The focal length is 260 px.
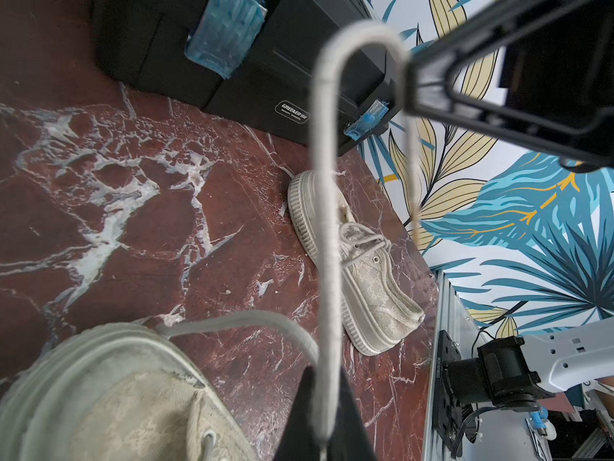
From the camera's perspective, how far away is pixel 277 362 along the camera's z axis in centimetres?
25.3

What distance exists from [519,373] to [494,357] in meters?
0.04

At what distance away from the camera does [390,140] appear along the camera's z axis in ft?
2.14

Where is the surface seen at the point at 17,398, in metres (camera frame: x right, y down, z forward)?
(-0.124, 0.067, 0.118)

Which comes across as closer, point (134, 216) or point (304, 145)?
point (134, 216)

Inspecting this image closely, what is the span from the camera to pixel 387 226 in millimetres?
571

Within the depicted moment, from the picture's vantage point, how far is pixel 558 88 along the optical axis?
9.3cm

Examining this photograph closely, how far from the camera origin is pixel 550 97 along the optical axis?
0.10m

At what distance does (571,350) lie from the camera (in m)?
0.32

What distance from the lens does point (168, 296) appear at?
21.3cm

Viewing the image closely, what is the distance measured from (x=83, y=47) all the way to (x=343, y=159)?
1.368 feet

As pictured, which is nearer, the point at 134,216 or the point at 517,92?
the point at 517,92

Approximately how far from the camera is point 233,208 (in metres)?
0.29

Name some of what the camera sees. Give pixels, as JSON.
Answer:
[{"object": "lace", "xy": [323, 239]}]

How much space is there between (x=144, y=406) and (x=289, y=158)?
33.6 centimetres

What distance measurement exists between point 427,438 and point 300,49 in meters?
0.50

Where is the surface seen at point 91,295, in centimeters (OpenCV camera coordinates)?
(-14.3, 4.1, 18.1)

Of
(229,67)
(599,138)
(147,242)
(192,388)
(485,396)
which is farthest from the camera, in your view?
(485,396)
